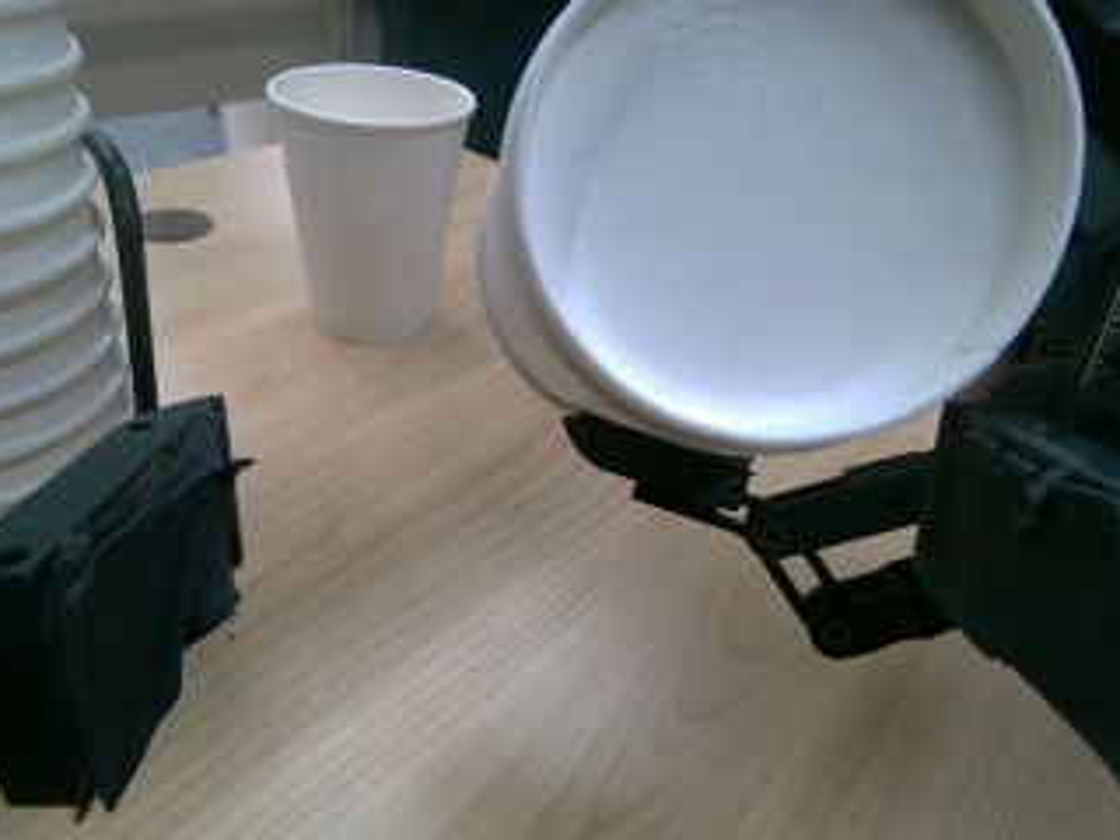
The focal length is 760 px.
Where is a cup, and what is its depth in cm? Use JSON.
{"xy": [379, 127], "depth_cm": 29.3}
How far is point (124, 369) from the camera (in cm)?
21.3
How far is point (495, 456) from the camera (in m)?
0.311
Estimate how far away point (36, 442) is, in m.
0.189
